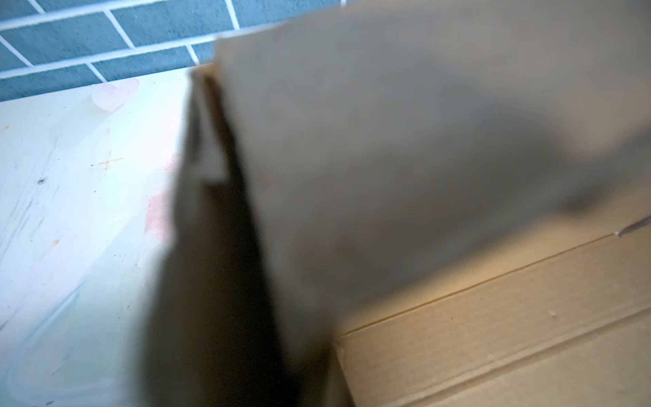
How far does pixel (50, 332) sit from pixel (63, 64) in m? Tell me briefly.
=> Straight line: 0.307 metres.
Report the depth value at pixel (44, 86). [m] Tell me briefly.
=> Roughly 0.297 metres from the viewpoint.
Where along the depth axis is pixel (63, 64), counting from the camera in m? Answer in a sentence.
=> It's roughly 0.283 metres from the lens.
how far away is pixel (539, 302) from the camera in this shot
[m] Answer in a sentence.
=> It's 0.141 metres away.
I want to know how far pixel (50, 332) is from the camera. [m] Answer in a sentence.
=> I'd say 0.144 metres.
Please verify whether the lens is less than 0.08 metres from pixel (499, 331).
=> No.
Is it more than 0.3 metres from the camera to pixel (162, 229)?
=> No.
